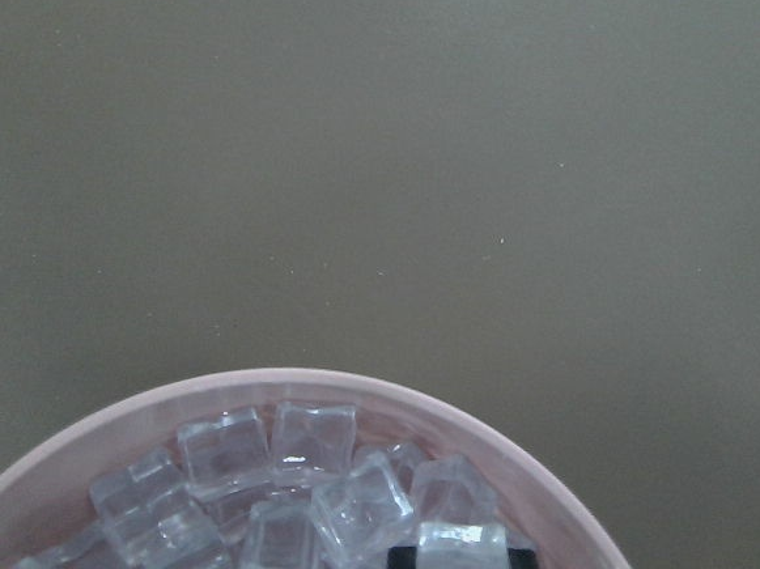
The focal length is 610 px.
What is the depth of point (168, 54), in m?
0.267
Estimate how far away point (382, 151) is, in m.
0.260
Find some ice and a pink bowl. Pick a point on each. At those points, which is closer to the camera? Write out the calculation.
Ice: at (311, 437), depth: about 18.8 cm
Pink bowl: at (45, 504), depth: about 16.7 cm
Depths: 16.7 < 18.8
Answer: pink bowl
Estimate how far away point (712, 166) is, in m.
0.260
